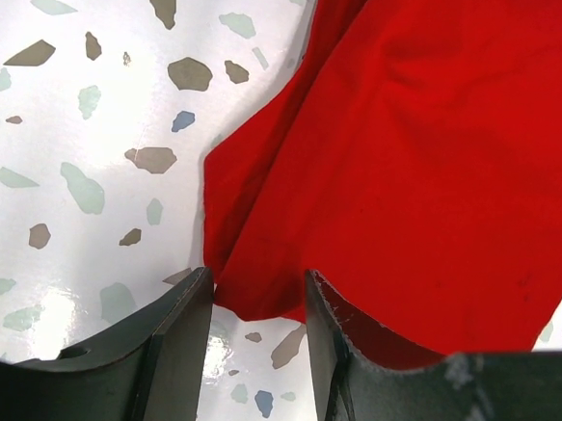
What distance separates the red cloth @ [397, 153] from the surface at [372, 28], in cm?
Roughly 5.6 cm in a straight line.
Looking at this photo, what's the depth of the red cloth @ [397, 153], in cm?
Close to 17.8 cm.
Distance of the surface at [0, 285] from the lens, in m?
Roughly 0.148 m.
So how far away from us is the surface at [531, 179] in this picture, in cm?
About 18.6 cm from the camera.
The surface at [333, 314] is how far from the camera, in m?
Around 0.095 m.
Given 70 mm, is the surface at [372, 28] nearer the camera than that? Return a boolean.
False
